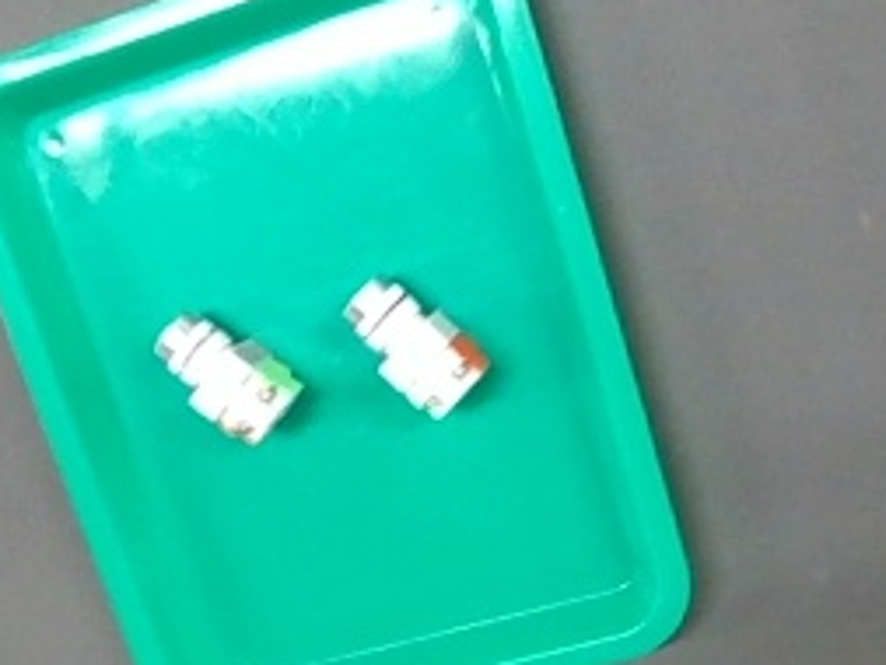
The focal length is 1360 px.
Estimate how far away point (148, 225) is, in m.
0.617
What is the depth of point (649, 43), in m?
0.571
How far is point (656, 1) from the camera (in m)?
0.566
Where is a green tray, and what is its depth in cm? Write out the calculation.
Position in the image: (320, 124)
Edge pixels: (49, 436), (600, 261)
Span in pixels = √((600 - 49)² + (436 - 261)²) = 578 px
Actual span ≈ 26.2 cm
Distance from the camera = focal length · actual span / span in pixels = 1360 · 26.2 / 578 = 61.6 cm
